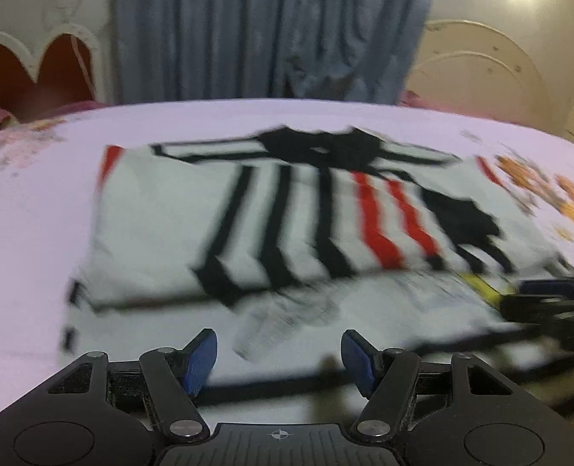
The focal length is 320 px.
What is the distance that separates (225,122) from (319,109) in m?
0.162

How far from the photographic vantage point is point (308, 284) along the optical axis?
0.207m

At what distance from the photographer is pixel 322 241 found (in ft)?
0.705

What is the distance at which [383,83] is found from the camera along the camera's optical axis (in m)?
1.370

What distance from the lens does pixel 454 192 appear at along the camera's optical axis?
1.032 ft

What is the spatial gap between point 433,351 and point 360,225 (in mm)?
105

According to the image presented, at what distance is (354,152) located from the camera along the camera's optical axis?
36.1 centimetres

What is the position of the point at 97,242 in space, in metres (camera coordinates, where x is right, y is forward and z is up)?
(-0.139, 0.207, -0.004)

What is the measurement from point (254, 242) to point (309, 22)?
1418 mm

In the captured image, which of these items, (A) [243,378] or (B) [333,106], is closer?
(A) [243,378]

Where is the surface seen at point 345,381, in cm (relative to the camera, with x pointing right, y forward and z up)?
(3.2, 15.7, -7.9)

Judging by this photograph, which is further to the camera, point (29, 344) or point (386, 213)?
point (386, 213)

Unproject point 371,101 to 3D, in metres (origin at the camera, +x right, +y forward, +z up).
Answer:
(0.409, 1.427, 0.647)

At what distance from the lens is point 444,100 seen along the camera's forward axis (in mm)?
1607

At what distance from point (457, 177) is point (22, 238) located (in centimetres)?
45.5

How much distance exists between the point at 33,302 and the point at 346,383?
0.209 metres

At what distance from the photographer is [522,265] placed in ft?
0.786

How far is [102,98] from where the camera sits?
4.135 feet

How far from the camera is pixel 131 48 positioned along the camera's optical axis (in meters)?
1.137

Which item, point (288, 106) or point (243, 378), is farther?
point (288, 106)

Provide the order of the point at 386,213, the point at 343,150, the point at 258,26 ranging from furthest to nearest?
1. the point at 258,26
2. the point at 343,150
3. the point at 386,213

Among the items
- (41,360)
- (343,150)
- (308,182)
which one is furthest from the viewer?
(343,150)

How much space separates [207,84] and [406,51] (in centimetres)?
94.5
